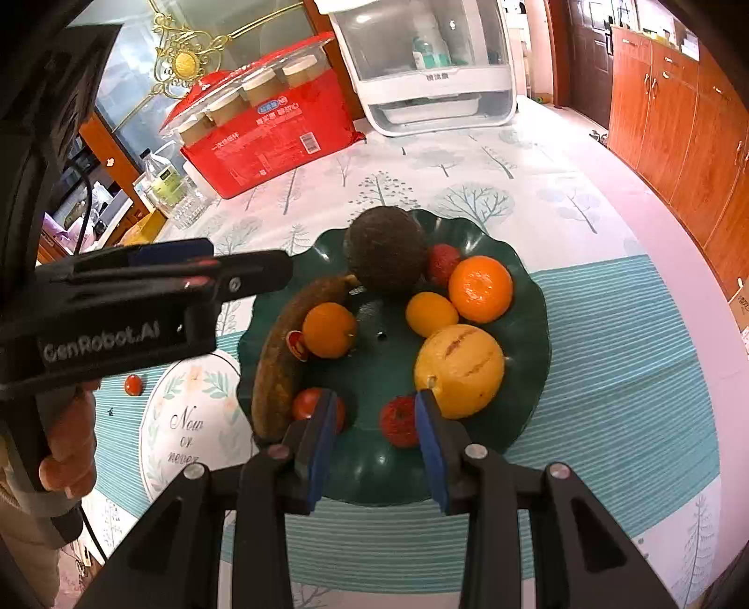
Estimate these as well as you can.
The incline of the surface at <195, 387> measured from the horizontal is 1°.
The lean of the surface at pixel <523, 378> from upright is 70°.
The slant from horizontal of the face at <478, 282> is 18°.
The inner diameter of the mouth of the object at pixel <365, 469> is 21.9 cm.
